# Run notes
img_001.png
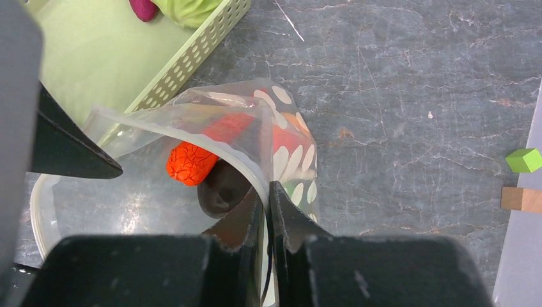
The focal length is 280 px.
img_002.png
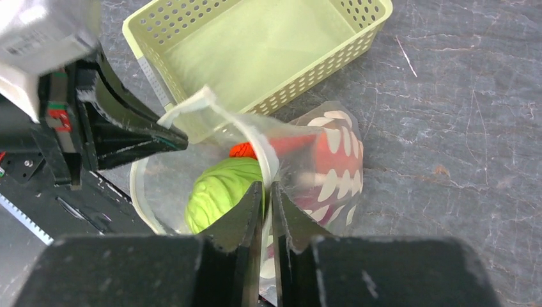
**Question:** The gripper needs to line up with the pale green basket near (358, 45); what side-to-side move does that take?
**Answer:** To be in line with the pale green basket near (358, 45), the fingertips should slide 11 cm to the right.

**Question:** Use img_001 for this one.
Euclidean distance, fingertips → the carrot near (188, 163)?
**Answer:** From the fingertips, the distance to the carrot near (188, 163) comes to 12 cm.

